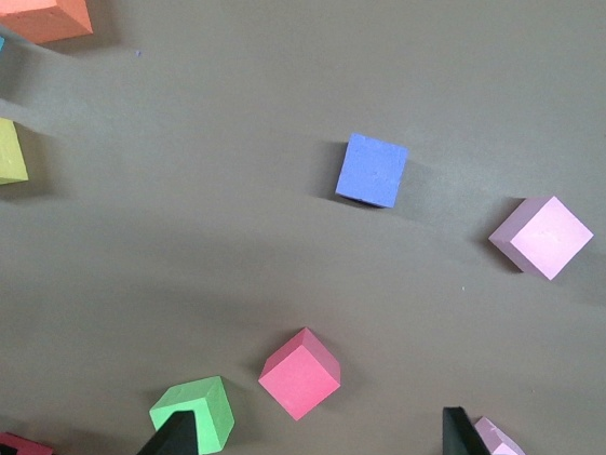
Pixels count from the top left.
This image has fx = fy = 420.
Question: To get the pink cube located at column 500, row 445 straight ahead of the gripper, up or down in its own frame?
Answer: For pointing at the pink cube located at column 500, row 445, the required vertical shift in the gripper's own frame is down.

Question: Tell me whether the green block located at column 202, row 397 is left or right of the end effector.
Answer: The green block located at column 202, row 397? left.

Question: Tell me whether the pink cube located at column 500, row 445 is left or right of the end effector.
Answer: The pink cube located at column 500, row 445? right.

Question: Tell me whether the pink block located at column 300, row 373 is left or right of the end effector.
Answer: The pink block located at column 300, row 373? left.

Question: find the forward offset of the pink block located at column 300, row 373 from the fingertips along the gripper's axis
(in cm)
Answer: 25.0 centimetres in the pointing direction.

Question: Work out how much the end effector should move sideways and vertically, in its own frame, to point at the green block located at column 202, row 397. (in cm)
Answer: Move the gripper 13.5 centimetres to the left and 10.9 centimetres down.

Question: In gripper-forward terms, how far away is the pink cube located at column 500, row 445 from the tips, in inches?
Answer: 10.0 inches.

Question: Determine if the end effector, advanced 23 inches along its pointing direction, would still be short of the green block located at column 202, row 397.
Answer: No.

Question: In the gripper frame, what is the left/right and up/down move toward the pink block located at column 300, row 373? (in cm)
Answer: To center the pink block located at column 300, row 373 on the tool axis, the gripper moves 3.4 centimetres to the left and 8.3 centimetres down.

